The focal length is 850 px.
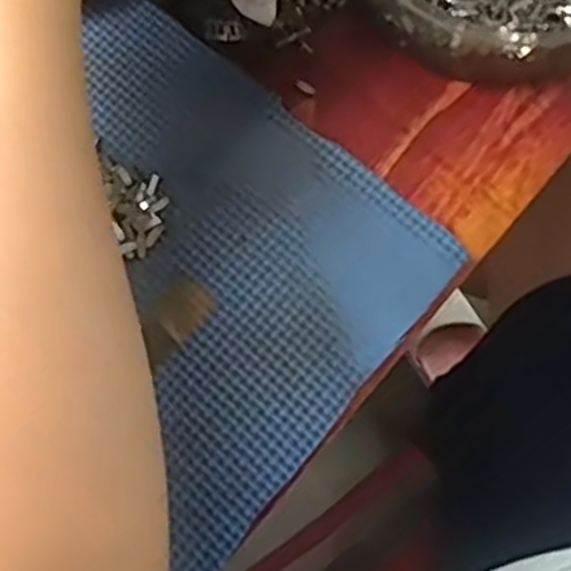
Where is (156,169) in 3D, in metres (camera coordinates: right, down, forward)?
(-0.054, -0.048, 0.345)

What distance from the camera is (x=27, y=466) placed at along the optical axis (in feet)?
0.707

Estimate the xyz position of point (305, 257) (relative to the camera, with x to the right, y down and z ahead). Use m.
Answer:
(0.008, -0.012, 0.341)

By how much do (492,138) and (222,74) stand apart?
119 millimetres

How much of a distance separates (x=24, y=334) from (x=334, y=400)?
14.3 centimetres

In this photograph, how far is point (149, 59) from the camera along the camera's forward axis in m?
0.356

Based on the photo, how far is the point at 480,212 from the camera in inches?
14.09

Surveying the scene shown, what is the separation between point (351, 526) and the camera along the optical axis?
1006 millimetres

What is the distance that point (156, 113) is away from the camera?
35.1cm

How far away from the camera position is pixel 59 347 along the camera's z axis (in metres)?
0.231

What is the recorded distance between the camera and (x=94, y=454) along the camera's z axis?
0.751ft

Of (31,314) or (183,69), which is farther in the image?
(183,69)

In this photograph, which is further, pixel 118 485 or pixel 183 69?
pixel 183 69

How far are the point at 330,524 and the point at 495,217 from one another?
2.356ft

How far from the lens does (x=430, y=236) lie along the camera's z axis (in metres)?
0.346

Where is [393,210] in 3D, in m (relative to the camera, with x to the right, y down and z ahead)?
(0.044, -0.031, 0.347)

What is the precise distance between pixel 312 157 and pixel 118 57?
0.095 meters

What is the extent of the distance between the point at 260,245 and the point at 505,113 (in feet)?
0.403

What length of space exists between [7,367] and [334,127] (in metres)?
0.192

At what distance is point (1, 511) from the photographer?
20.8cm
